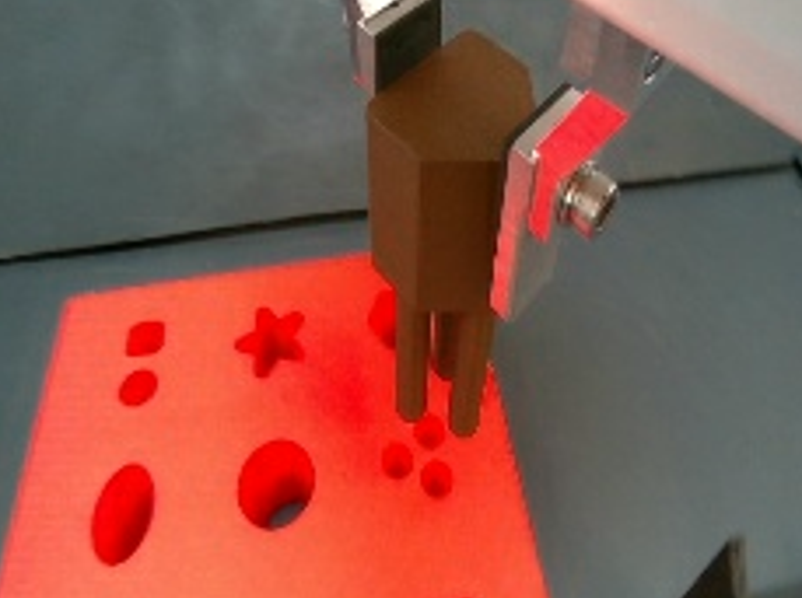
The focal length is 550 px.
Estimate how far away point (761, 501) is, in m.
0.307
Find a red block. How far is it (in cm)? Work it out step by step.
Position in the image: (243, 561)
Endpoints: (15, 515), (527, 515)
Size in pixels = 527 - 15 = 512 px
Actual size ≈ 23.0 cm
Depth = focal length × actual size / size in pixels = 550 × 23.0 / 512 = 24.7 cm
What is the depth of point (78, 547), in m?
0.237
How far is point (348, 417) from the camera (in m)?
0.272
